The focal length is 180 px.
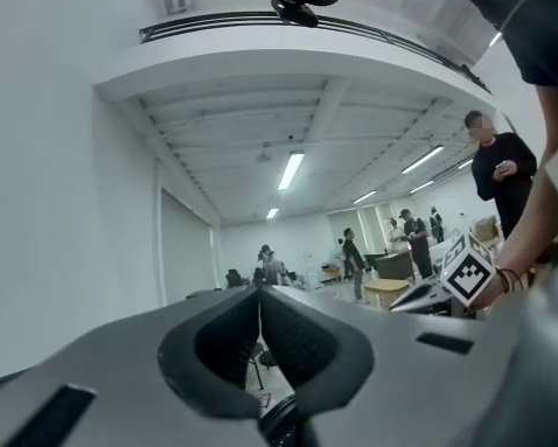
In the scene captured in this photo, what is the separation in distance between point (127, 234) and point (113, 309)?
0.643 m

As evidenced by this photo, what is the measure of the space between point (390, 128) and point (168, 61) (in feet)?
10.668

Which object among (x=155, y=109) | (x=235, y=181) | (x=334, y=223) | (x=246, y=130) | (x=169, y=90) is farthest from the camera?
(x=334, y=223)

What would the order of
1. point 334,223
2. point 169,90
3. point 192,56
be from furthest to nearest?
point 334,223, point 169,90, point 192,56

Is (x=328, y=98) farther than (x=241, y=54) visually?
Yes

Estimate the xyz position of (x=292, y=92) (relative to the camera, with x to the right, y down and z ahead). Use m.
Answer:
(0.177, -1.360, 1.530)

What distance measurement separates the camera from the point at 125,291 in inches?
41.67

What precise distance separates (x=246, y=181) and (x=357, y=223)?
3621 mm

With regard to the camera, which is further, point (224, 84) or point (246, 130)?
point (246, 130)

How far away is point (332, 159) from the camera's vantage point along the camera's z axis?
321.8cm

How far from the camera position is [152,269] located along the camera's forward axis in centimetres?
155.2

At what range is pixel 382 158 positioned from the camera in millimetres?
3405

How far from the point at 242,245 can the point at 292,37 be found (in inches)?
190.10

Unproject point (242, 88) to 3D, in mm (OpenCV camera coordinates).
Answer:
(-335, -1323, 1371)

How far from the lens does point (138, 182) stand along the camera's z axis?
141.7 centimetres

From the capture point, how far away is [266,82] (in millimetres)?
1365

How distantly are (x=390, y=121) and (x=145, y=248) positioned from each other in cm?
375.5

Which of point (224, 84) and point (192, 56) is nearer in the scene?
point (192, 56)

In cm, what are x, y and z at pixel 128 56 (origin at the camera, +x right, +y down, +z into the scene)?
(-115.9, -128.3, 67.9)

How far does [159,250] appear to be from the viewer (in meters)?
1.692

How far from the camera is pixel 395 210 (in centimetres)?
476.2

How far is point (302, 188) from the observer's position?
4366 mm

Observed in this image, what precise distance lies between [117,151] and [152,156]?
2.403 feet
